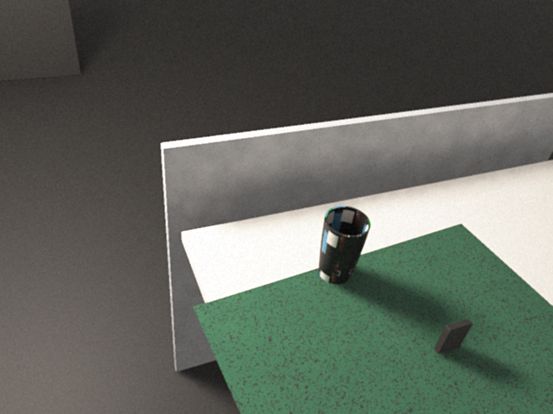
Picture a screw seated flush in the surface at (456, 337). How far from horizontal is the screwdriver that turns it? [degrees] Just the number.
0
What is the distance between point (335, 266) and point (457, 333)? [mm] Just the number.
232
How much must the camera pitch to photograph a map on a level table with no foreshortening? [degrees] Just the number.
51
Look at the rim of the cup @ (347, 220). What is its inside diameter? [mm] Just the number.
76
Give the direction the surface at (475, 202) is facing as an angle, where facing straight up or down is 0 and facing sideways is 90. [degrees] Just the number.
0
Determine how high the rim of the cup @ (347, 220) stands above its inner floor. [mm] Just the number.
129
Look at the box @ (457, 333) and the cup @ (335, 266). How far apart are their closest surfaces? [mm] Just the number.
188
